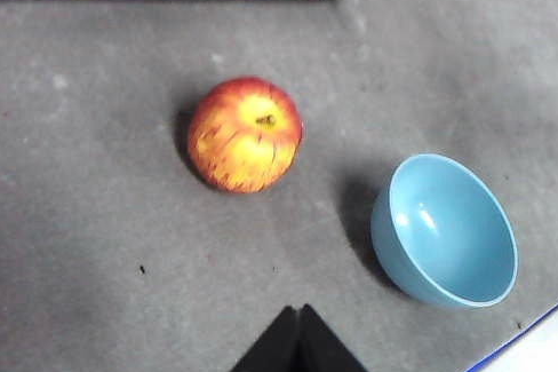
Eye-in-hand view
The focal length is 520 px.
Closer to the TCP: the blue bowl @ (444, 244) or the apple?
(A) the blue bowl
(B) the apple
B

